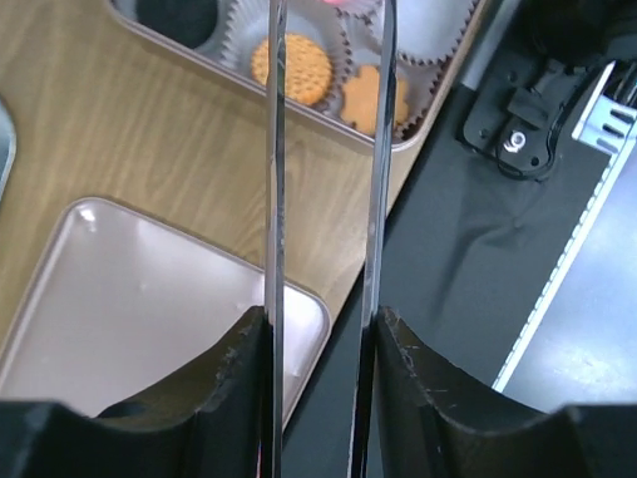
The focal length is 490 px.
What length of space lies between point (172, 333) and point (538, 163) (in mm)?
271

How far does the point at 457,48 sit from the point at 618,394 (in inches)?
11.05

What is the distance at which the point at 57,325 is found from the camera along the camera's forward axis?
12.78 inches

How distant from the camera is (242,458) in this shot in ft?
0.32

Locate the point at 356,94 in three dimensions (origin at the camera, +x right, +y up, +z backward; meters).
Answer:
(0.024, 0.089, -0.308)

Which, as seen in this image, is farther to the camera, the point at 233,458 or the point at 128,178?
the point at 128,178

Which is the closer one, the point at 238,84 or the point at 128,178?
the point at 238,84

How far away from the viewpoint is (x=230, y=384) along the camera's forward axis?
8.8 centimetres

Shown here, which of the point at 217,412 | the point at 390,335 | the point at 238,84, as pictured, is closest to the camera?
the point at 217,412

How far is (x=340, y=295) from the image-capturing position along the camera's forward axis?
33.8 centimetres

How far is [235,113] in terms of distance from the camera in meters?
0.32

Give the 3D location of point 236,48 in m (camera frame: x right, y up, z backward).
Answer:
(-0.049, 0.115, -0.300)

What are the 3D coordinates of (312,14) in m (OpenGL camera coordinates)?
(-0.003, 0.137, -0.305)

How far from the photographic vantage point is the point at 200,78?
0.32 metres

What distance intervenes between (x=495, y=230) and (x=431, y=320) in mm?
77

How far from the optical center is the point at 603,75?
324 millimetres

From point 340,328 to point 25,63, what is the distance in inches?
10.29

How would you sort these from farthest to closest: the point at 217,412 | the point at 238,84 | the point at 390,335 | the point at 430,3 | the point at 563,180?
the point at 563,180, the point at 430,3, the point at 238,84, the point at 390,335, the point at 217,412

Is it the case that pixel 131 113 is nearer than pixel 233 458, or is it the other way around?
pixel 233 458

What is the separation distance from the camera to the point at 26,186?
0.31m

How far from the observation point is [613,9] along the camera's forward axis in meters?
0.22

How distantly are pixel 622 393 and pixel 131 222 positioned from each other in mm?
376

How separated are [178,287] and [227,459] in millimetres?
255
